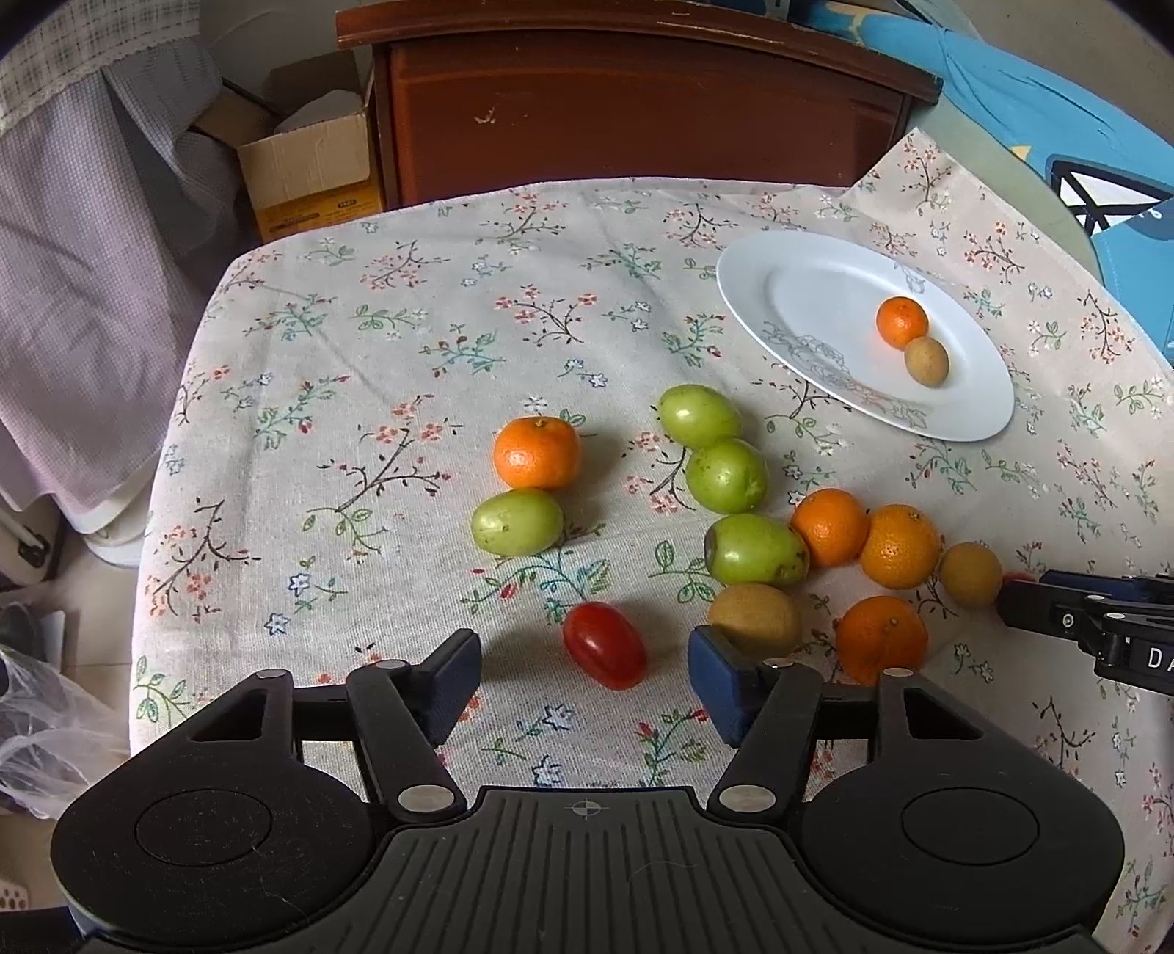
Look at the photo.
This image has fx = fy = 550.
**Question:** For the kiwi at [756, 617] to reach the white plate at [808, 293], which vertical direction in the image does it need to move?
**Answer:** up

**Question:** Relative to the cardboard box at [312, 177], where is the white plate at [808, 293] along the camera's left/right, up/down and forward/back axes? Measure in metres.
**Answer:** 0.393 metres right, 0.165 metres down and 0.077 metres back

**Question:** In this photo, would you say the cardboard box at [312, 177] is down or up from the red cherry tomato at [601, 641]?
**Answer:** up

